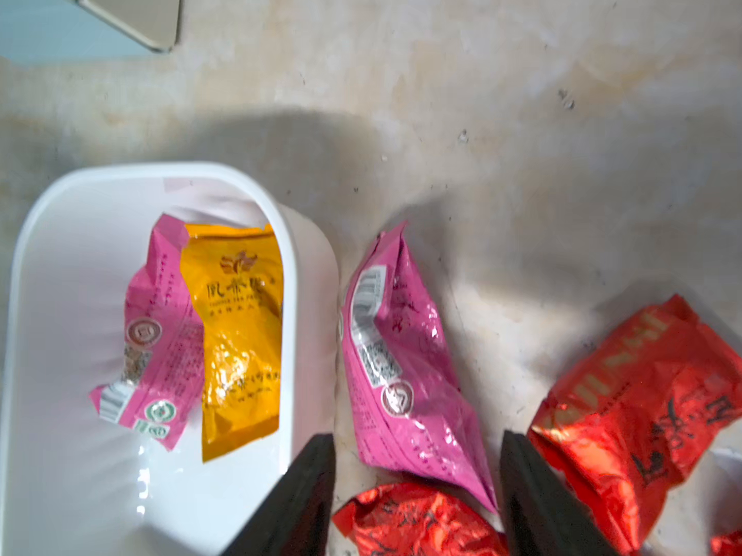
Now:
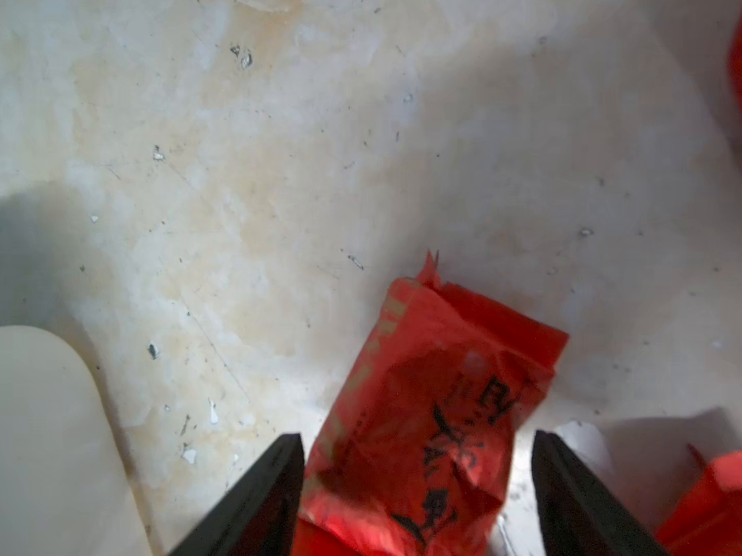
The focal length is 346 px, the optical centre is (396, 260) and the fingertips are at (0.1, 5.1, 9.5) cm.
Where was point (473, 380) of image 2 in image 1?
[710, 392]
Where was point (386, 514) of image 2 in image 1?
[628, 452]
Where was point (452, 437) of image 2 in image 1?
[674, 423]
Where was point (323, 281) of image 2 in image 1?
[568, 280]
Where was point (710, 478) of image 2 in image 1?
out of view
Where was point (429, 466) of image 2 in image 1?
[653, 436]
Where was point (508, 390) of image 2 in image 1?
[730, 407]
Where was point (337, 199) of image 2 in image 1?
[603, 229]
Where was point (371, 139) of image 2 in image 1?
[648, 200]
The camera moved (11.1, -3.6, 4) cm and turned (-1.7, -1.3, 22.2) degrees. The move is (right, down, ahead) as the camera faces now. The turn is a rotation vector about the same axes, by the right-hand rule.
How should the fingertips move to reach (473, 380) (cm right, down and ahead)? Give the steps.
Same point in image 1: (710, 392)
Lens distortion: small
Corrected for the turn = (710, 392) rotated by (1.7, 1.3, -22.2) degrees = (748, 252)
Shift in x = 748 - 473 = 275 px
Pixels from centre = 748 - 396 = 352 px
Depth = (focal length * move right - pixels from centre * move ahead) / shift = (346 * 11.1 - 352 * 4) / 275 = (3840.6 - 1408) / 275 = 2432.6 / 275 = 8.8 cm
Right of the camera ~ 2.0 cm
Down from the camera ~ 2.9 cm
From the fingertips = (right, down, depth) - fingertips = (2.0, 2.9, 8.8) - (0.1, 5.1, 9.5) = (1.9, -2.2, -0.7) cm
Between the fingers? no
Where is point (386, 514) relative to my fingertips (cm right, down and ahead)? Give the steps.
Same point in image 1: (628, 452)
Lens distortion: small
Corrected for the turn = (628, 452) rotated by (1.7, 1.3, -22.2) degrees = (691, 339)
Shift in x = 691 - 386 = 305 px
Pixels from centre = 691 - 396 = 295 px
Depth = (focal length * move right - pixels from centre * move ahead) / shift = (346 * 11.1 - 295 * 4) / 305 = (3840.6 - 1180) / 305 = 2660.6 / 305 = 8.7 cm
Right of the camera ~ -0.2 cm
Down from the camera ~ 6.0 cm
From the fingertips = (right, down, depth) - fingertips = (-0.2, 6.0, 8.7) - (0.1, 5.1, 9.5) = (-0.3, 0.9, -0.8) cm
Between the fingers? yes
